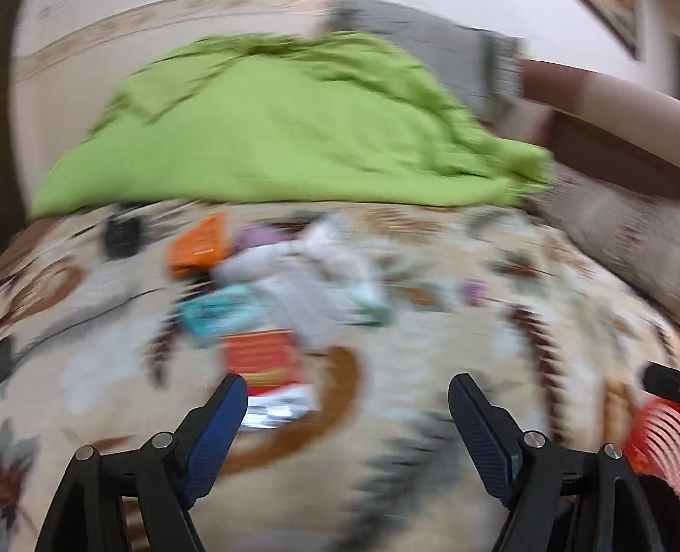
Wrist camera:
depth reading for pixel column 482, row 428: 3 inches
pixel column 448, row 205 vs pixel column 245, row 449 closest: pixel column 245, row 449
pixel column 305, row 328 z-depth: 11 inches
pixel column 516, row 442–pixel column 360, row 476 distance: 6 inches
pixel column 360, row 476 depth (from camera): 7 inches
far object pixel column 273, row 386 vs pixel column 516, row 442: pixel column 273, row 386
